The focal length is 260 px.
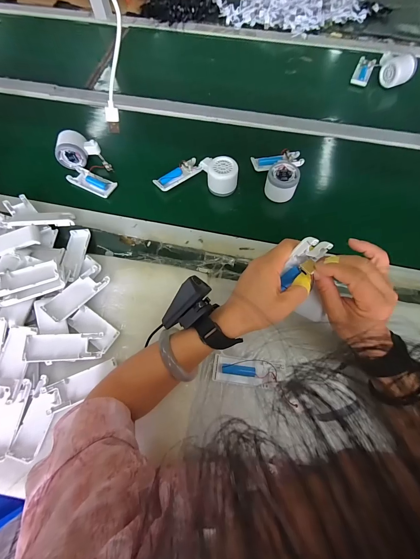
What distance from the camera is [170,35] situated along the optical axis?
29.52 inches

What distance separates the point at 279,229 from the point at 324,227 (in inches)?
7.73

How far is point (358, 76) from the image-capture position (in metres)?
0.65

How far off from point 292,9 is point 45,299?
0.95 metres

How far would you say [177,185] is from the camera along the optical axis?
532 mm

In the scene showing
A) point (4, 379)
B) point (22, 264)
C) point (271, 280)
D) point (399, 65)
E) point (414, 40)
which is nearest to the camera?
point (271, 280)

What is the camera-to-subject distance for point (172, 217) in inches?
22.34

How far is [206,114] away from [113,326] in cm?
52.2

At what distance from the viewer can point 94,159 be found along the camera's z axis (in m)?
0.56

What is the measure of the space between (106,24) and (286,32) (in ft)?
1.75

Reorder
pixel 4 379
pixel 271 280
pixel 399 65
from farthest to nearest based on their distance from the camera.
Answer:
1. pixel 399 65
2. pixel 4 379
3. pixel 271 280

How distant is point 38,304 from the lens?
0.41 meters

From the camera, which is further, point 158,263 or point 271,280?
point 158,263

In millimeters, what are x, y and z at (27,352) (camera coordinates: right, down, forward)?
(-261, 105, 374)

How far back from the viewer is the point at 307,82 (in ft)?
2.20

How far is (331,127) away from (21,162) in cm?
70.8

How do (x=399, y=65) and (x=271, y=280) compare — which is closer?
(x=271, y=280)

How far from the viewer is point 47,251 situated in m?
0.47

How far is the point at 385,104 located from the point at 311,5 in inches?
13.94

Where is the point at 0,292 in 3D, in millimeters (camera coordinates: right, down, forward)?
(-317, 20, 396)

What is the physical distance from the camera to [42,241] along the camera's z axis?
47.1 cm

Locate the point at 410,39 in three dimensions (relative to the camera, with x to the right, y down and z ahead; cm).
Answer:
(54.0, -64.8, 70.6)

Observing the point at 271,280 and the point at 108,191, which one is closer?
the point at 271,280
